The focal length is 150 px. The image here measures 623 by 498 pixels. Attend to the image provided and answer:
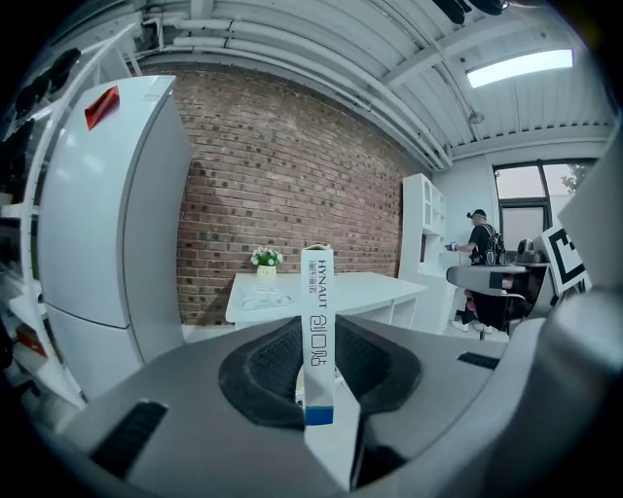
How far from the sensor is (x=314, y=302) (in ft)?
0.32

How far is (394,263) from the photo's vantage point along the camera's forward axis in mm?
1656

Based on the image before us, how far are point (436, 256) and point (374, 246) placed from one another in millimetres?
1197

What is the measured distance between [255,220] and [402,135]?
6.604 ft

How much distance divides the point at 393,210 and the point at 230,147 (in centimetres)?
170.5

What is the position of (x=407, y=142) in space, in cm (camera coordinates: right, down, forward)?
(132.9, -147.8, 157.0)

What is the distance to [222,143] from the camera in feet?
2.46

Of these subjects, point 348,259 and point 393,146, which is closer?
point 348,259

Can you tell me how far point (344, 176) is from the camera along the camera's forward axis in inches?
47.46

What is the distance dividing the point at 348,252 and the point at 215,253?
1.04 m

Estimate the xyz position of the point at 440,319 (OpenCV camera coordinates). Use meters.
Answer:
(1.298, 0.723, 1.116)

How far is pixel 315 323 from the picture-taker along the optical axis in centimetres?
9.7

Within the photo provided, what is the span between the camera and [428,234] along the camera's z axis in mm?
1773

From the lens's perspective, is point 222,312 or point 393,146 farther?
point 393,146

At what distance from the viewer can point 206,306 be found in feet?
2.62

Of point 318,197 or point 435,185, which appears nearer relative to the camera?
point 318,197

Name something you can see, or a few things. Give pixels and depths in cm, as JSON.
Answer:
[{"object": "box", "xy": [318, 321], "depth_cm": 9.7}]

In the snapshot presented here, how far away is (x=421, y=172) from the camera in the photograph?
1.91m
